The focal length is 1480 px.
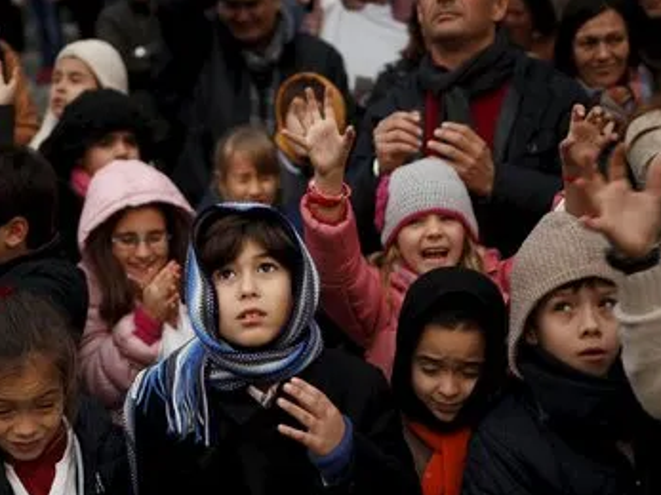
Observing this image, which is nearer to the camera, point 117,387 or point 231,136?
point 117,387

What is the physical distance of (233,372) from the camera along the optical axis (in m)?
3.39

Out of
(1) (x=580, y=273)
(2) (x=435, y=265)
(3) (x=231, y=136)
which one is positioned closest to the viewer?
(1) (x=580, y=273)

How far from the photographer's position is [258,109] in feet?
20.2

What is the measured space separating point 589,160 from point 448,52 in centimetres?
120

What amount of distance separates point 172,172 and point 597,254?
3069 millimetres

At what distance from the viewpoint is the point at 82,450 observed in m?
3.55

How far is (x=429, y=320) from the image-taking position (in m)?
3.61

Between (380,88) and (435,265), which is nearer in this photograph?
(435,265)

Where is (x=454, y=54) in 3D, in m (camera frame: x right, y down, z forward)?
(0.41, -0.64, 4.93)

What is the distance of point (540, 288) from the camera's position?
345 cm

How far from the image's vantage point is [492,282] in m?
3.69

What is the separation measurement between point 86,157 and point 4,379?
6.92 feet

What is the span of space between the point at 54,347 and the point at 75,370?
0.10 metres

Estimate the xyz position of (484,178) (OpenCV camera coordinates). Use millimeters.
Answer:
(467, -210, 4501)

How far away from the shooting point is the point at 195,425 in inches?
132

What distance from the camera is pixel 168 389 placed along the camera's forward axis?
3421 mm

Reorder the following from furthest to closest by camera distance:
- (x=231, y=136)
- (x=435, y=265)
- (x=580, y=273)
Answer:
(x=231, y=136), (x=435, y=265), (x=580, y=273)

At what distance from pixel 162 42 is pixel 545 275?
3.32m

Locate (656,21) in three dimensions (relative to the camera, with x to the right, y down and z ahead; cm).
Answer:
(142, -98, 654)

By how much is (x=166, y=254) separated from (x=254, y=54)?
162 centimetres

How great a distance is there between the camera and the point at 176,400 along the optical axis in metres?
3.38

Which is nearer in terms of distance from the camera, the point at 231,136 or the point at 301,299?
the point at 301,299
